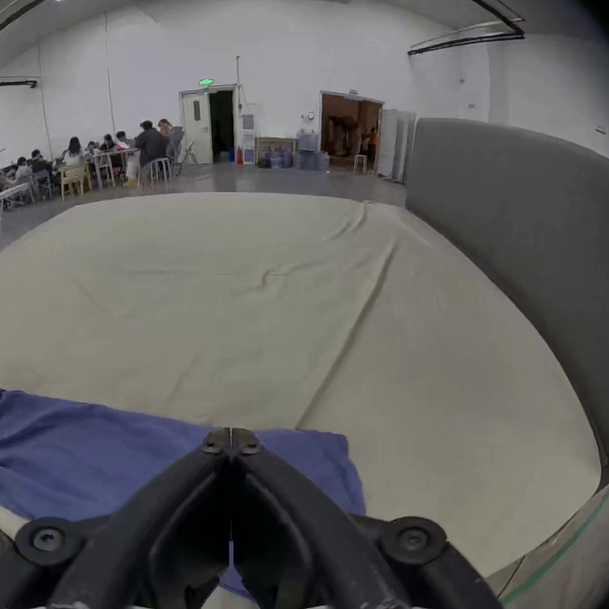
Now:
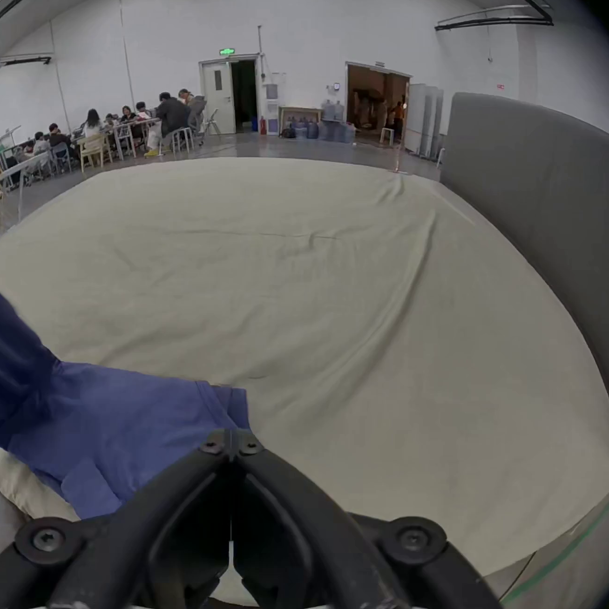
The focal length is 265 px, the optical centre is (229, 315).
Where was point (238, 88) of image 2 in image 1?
[216, 118]
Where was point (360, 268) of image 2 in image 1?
[311, 304]
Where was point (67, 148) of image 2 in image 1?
[49, 174]
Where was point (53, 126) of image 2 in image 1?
[36, 152]
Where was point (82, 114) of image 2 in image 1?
[64, 141]
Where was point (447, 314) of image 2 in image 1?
[395, 344]
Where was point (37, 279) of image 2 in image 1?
[14, 314]
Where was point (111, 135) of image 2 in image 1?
[91, 164]
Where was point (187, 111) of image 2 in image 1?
[166, 141]
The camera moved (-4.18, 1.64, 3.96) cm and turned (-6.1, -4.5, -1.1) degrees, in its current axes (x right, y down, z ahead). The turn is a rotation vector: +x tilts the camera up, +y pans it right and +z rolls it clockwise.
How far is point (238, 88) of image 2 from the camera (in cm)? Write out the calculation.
Match in image 1: (216, 118)
Lens distortion: too large to triangulate
Depth ≈ 512.3 cm
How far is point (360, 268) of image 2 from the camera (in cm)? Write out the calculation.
Match in image 1: (311, 304)
Lens distortion: too large to triangulate
Depth ≈ 44.8 cm
